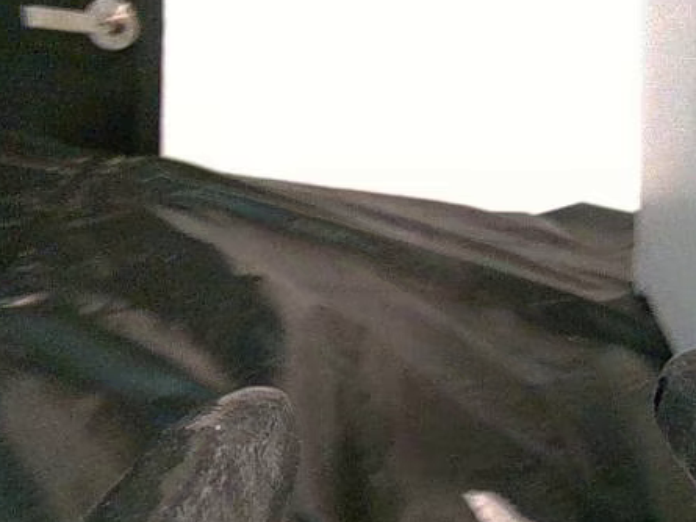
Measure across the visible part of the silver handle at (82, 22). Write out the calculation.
Real size ≈ 14.2 cm
Opposite edges: (22, 22), (138, 22)
Size in the image = 138 − 22 = 116 px
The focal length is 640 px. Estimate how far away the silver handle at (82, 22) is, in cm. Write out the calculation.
Depth = focal length × real size / size in the image = 640 × 14.2 / 116 = 78.3 cm
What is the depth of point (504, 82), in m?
0.835
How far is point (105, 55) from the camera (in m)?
0.781
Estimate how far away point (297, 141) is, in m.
0.827
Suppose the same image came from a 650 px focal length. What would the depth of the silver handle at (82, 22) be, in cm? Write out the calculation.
Depth = focal length × real size / size in the image = 650 × 14.2 / 116 = 79.6 cm
